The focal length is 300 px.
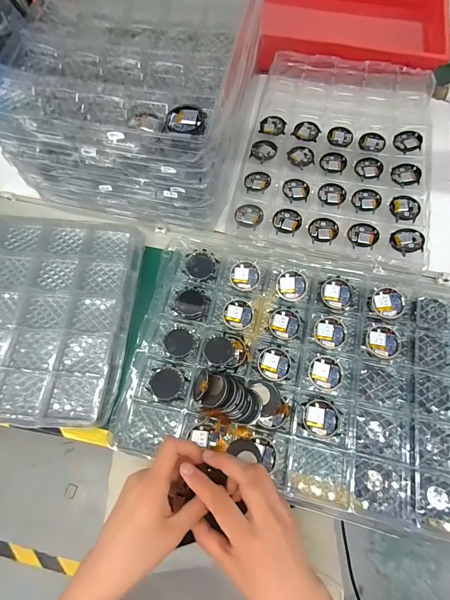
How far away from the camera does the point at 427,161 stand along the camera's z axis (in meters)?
0.505

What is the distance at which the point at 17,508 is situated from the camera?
1.007 metres

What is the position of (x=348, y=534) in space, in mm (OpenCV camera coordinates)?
(393, 742, 953)

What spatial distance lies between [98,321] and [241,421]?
9.86 inches

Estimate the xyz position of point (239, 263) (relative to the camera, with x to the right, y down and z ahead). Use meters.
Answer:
(0.021, -0.054, 0.448)

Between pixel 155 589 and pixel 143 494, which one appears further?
pixel 155 589

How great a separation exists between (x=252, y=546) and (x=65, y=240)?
47.8 centimetres

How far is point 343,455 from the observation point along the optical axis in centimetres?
37.0

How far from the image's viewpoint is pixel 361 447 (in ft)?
1.211

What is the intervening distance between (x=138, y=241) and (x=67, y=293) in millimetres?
134

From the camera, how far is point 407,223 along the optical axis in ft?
1.513

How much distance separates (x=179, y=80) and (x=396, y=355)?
1.521 feet

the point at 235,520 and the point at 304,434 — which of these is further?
the point at 304,434

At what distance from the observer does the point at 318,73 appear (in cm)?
59.7

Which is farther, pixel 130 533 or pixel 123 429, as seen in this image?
pixel 123 429

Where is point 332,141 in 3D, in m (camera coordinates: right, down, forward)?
(0.192, -0.283, 0.537)

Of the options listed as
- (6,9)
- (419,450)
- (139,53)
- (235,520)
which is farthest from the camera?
(6,9)

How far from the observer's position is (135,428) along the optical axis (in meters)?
0.382

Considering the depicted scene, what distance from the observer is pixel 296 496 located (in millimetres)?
346

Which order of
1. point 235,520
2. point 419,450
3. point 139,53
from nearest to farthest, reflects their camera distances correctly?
point 235,520 → point 419,450 → point 139,53

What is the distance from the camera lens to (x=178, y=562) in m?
0.378

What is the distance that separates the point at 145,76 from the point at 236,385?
0.416 meters

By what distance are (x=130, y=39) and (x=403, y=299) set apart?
52.9 cm
